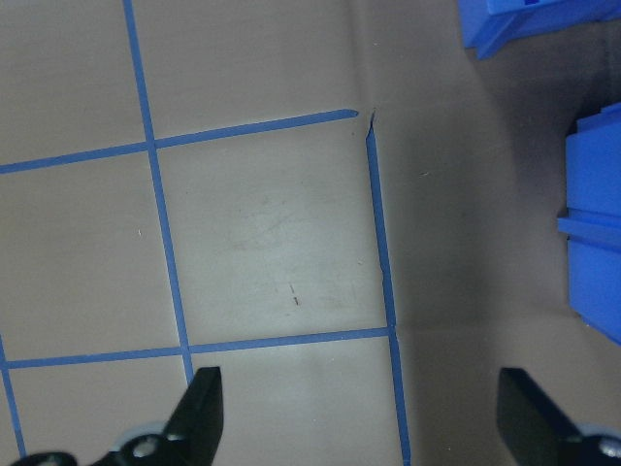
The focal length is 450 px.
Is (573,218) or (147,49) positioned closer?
(573,218)

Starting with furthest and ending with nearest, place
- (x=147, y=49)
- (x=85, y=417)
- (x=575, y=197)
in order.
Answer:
(x=85, y=417) > (x=147, y=49) > (x=575, y=197)

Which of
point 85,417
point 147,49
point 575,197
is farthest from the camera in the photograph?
point 85,417

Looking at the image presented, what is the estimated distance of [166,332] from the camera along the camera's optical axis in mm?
521

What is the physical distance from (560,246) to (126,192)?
1.533ft

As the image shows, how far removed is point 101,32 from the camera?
487 millimetres

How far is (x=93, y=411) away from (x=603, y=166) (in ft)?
1.977

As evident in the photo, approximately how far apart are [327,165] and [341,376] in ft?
0.765

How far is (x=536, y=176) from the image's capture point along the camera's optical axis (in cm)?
45.0

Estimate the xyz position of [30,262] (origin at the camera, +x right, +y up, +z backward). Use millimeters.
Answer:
(-337, -35, -532)

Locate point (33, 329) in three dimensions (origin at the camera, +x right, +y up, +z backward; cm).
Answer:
(-34.1, -11.7, -54.3)

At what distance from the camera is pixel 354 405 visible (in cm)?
50.3

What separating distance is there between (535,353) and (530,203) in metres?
0.158

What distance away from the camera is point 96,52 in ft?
1.609

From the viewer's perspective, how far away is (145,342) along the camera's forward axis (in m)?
0.526

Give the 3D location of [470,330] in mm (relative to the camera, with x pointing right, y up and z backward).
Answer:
(165, -103, -477)

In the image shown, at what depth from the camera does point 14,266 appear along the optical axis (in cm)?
53.5

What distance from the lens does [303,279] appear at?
493mm

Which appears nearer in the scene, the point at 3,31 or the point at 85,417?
the point at 3,31

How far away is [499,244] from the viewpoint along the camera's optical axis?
0.462 meters

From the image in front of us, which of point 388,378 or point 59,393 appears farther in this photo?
point 59,393

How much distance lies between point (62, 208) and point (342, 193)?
0.323 metres

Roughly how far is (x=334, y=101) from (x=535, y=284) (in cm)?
28.1
